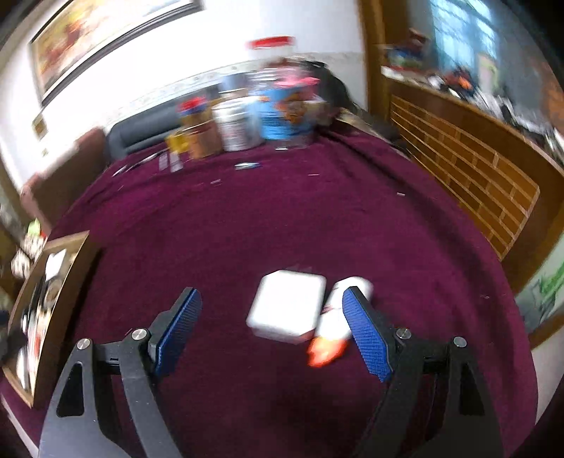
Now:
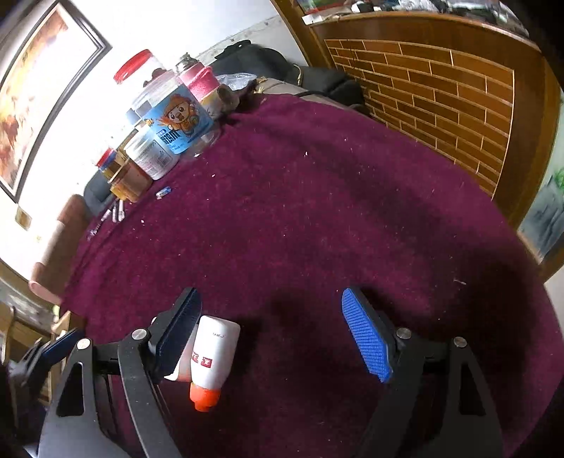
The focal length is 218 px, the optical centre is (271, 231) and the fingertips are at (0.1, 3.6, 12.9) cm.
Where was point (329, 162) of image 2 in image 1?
[413, 203]
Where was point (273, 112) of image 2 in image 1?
[372, 149]
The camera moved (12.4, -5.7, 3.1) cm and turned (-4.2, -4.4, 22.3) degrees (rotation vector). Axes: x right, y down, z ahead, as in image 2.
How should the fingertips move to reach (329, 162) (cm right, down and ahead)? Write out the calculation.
Same point in image 1: (413, 203)
Lens distortion: too large to triangulate
Estimated depth ≈ 17.7 cm
Right of the camera ≈ 5.0 cm
Down from the camera ≈ -5.9 cm
Offset = (right, down, depth) - fingertips = (5.0, -5.9, 17.7) - (0.1, 3.6, 12.9) = (4.9, -9.5, 4.8) cm
If I closed now, would that point be between the fingertips? no
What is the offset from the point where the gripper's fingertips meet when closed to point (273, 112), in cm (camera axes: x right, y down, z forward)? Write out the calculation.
Same point in image 1: (372, 149)
Lens distortion: too large to triangulate
Estimated depth ≈ 26.5 cm
Right of the camera ≈ 0.3 cm
Down from the camera ≈ -16.1 cm
Offset = (right, down, depth) - fingertips = (0.3, -16.1, 26.5) - (0.1, 3.6, 12.9) = (0.2, -19.7, 13.6) cm
If I closed now, would that point be between the fingertips? no
